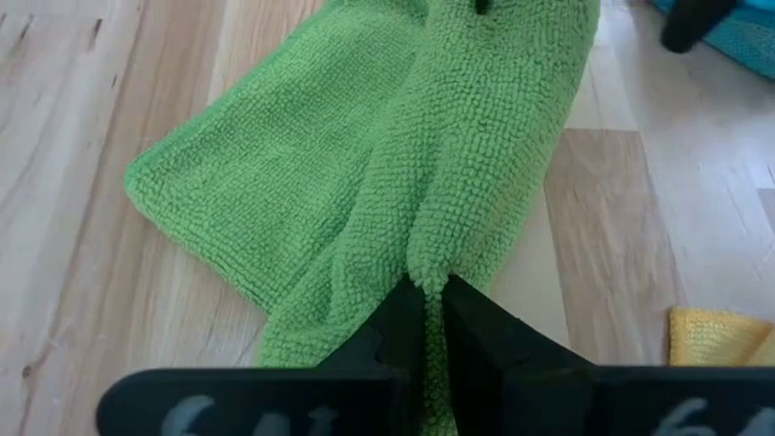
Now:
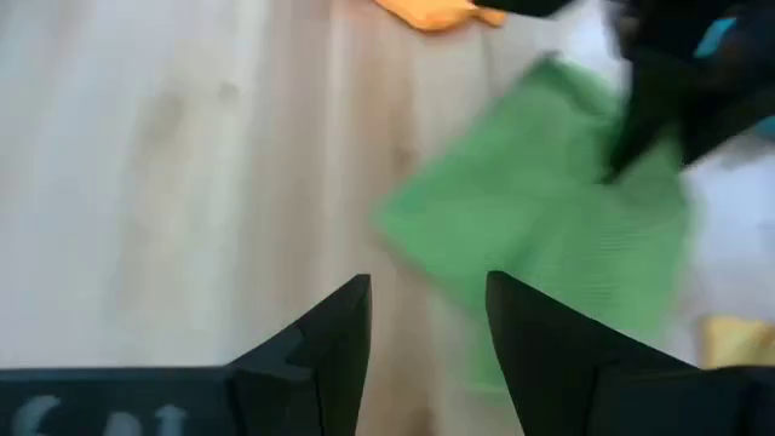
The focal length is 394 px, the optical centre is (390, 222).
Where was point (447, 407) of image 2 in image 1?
hidden
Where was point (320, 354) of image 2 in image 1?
on the gripper
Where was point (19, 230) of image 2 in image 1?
out of view
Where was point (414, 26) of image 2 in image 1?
out of view
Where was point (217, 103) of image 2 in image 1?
[83, 45]
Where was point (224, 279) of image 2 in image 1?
[54, 251]
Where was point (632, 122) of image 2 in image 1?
moved
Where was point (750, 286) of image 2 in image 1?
[741, 272]
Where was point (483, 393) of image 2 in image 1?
hidden
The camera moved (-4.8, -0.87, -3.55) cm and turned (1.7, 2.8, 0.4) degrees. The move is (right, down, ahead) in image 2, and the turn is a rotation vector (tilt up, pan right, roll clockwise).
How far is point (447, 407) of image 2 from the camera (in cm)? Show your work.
In image 1: hidden, so can't triangulate
Depth by eye ≈ 14.5 cm
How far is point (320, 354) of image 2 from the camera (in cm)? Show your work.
In image 1: it moves with the camera, so can't triangulate
Depth by eye ≈ 6.2 cm
